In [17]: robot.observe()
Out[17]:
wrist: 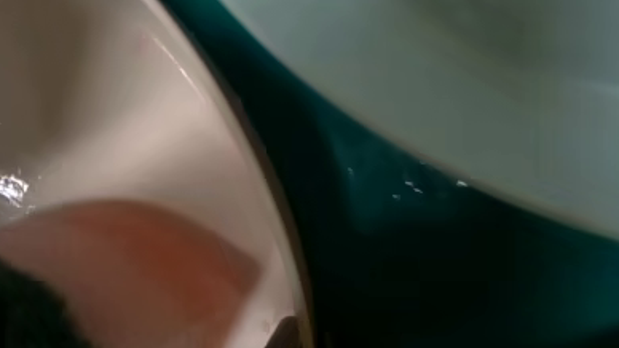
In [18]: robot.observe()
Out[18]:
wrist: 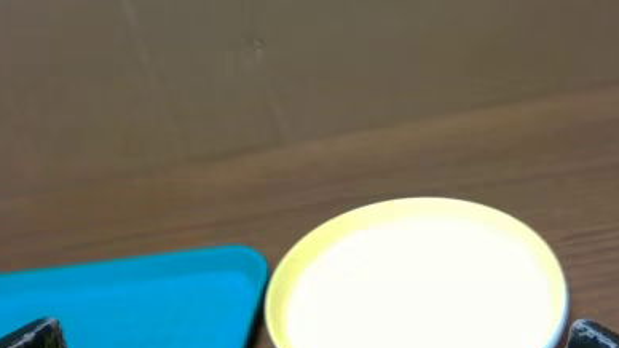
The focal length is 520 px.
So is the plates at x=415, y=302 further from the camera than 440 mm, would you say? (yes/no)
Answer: no
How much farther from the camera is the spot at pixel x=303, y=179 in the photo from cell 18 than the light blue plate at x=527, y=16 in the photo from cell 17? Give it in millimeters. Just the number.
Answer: 475
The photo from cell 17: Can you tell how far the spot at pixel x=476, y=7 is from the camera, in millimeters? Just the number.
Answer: 80
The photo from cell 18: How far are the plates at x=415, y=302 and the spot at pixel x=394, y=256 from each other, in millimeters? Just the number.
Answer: 47
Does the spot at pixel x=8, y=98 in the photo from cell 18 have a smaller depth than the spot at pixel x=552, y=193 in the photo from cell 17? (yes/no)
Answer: no
